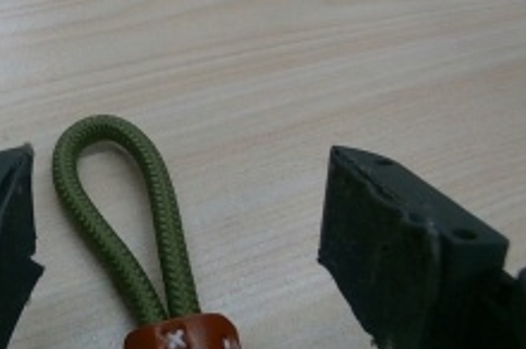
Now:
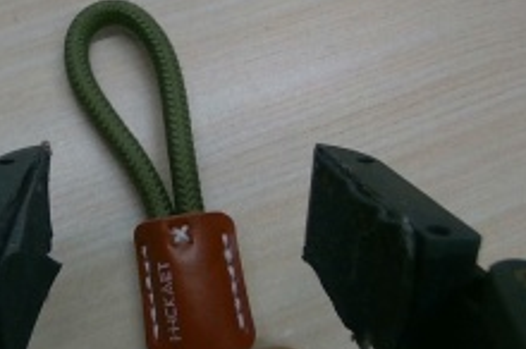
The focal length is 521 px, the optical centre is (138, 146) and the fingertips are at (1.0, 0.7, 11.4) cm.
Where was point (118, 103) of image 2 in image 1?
[106, 211]
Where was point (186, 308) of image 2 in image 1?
out of view
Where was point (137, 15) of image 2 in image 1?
[125, 127]
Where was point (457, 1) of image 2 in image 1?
[436, 118]
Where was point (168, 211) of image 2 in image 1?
[161, 317]
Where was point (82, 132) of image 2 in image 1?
[68, 242]
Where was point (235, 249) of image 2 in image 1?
out of view
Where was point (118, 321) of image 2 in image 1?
out of view
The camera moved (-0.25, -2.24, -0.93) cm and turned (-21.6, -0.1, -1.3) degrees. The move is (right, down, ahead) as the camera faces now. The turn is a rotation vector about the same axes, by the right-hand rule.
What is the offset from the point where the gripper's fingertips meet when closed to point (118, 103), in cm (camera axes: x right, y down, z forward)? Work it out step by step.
Match in image 1: (106, 211)
Lens distortion: small
Without the rotation = (106, 211) rotated by (21.6, 0.1, 1.3) degrees = (107, 11)
Shift in y = 11 - 103 = -92 px
Pixels from centre = 11 - 146 = -135 px
Depth = (focal length * move down - pixels from centre * move ahead) / shift = (521 * (-2.24) - (-135) * (-0.93)) / (-92) = (-1167.04 - 125.55) / (-92) = -1292.59 / (-92) = 14.0 cm
Right of the camera = (x - centre x) * depth / focal length = (118 - 138) * 14.0 / 521 = -0.5 cm
Down from the camera = (y - centre y) * depth / focal length = (103 - 146) * 14.0 / 521 = -1.2 cm
Offset = (right, down, depth) - fingertips = (-0.5, -1.2, 14.0) - (1.0, 0.7, 11.4) = (-1.5, -1.9, 2.6) cm
If I closed now, would that point be between the fingertips? no
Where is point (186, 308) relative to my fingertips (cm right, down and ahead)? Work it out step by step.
Match in image 1: out of view, so can't triangulate
Depth: about 11.6 cm
Right of the camera = (x - centre x) * depth / focal length = (186 - 138) * 11.6 / 521 = 1.1 cm
Down from the camera = (y - centre y) * depth / focal length = (308 - 146) * 11.6 / 521 = 3.6 cm
Offset = (right, down, depth) - fingertips = (1.1, 3.6, 11.6) - (1.0, 0.7, 11.4) = (0.1, 2.9, 0.2) cm
If I closed now, would that point be between the fingertips? no
